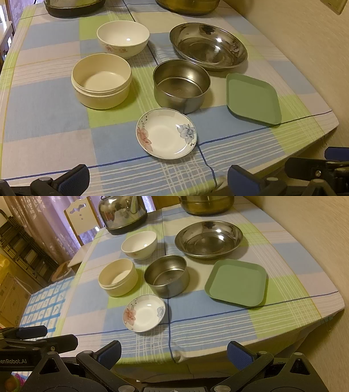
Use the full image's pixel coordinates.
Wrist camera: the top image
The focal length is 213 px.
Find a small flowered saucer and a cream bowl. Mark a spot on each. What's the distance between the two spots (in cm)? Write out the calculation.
Small flowered saucer: at (167, 133), depth ≈ 37.0 cm
Cream bowl: at (101, 80), depth ≈ 43.2 cm
Difference in the image plane ≈ 17.0 cm
Depth difference = 43.2 - 37.0 = 6.2 cm
Straight-line distance = √(difference in the image plane² + depth difference²) = √(17.0² + 6.2²) = 18.1 cm
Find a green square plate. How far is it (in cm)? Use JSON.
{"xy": [253, 97], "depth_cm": 45.6}
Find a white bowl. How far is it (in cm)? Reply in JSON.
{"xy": [122, 38], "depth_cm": 49.7}
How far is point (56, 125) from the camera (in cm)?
35.1
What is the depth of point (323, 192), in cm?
7.2
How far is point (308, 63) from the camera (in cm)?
53.9
